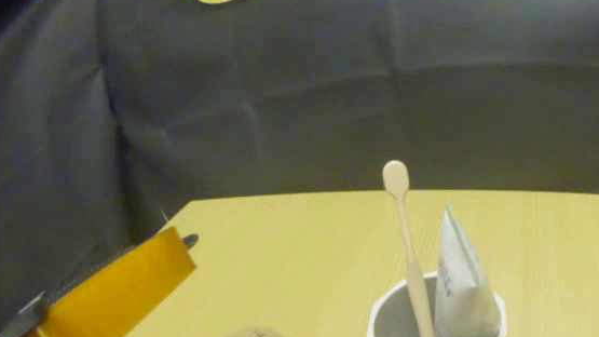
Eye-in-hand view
Need depth of the spot at (258, 270) from the camera. [mm]

431 mm

In the actual world, the spot at (258, 270) is how far from the spot at (467, 139) in mm?

345 mm

Now determine: the spot at (536, 170) or the spot at (354, 35), which is farther from the camera?

The spot at (354, 35)

How far is the spot at (538, 263) from where the picture was taken in mm?

268 mm

What's farther from the viewpoint: the spot at (467, 139) or the spot at (583, 239)?

The spot at (467, 139)

